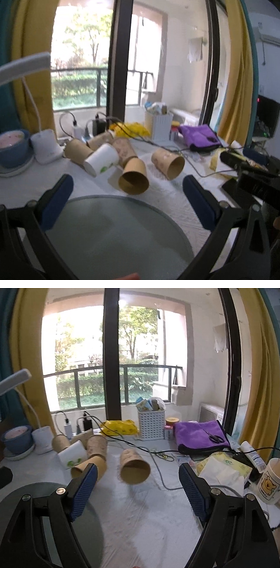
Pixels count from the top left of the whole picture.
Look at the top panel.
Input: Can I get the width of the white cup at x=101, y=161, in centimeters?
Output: 6.0
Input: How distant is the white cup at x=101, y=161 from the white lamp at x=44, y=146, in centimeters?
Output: 21.8
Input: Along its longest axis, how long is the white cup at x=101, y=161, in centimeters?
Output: 10.1
